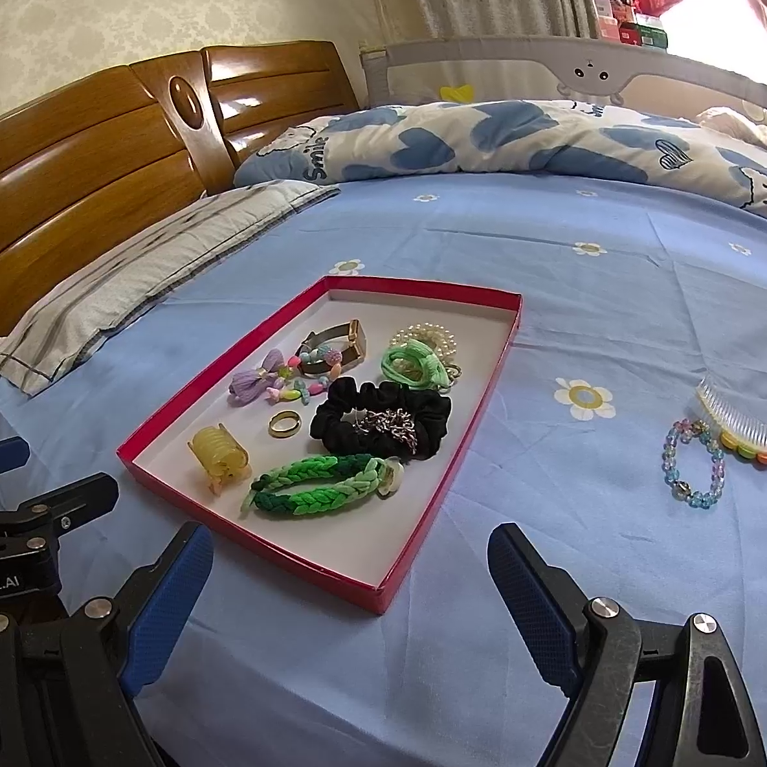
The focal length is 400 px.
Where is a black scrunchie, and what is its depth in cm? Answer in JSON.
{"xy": [430, 410], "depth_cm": 24.1}
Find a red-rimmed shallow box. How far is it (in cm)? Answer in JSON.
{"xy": [358, 553], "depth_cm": 19.6}
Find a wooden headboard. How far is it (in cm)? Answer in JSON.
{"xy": [128, 135], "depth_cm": 72.6}
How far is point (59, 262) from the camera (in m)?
0.693
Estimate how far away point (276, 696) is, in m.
0.144
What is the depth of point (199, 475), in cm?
25.7
